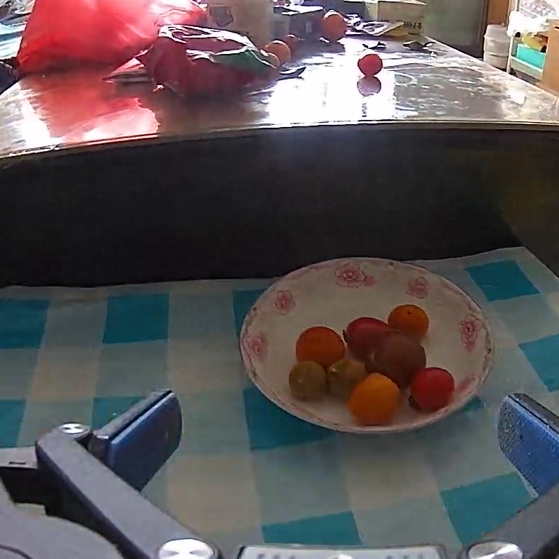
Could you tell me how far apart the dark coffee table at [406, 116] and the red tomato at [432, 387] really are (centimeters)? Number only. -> 22.2
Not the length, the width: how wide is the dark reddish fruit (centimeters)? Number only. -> 3.3
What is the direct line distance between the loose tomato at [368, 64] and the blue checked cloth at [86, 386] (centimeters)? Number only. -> 42.3
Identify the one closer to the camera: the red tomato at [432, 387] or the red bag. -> red tomato
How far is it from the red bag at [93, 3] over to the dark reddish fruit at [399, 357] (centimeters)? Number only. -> 59.8
